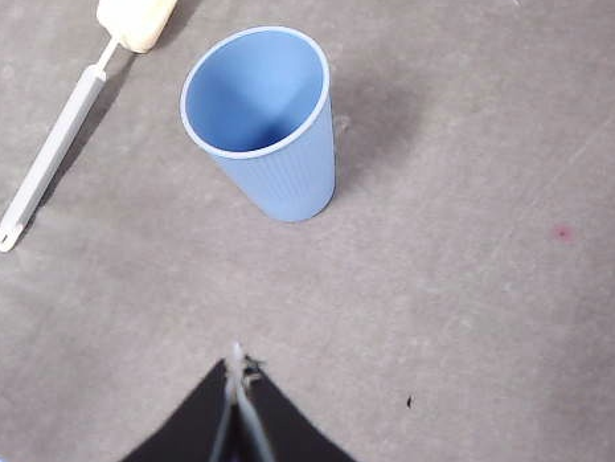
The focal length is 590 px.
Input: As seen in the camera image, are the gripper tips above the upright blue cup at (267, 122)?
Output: No.
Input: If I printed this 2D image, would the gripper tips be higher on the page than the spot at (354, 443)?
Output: Yes.
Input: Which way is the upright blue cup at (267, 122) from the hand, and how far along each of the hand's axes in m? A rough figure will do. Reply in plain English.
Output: Move the gripper 0.02 m to the right, 0.01 m up and 0.28 m forward.
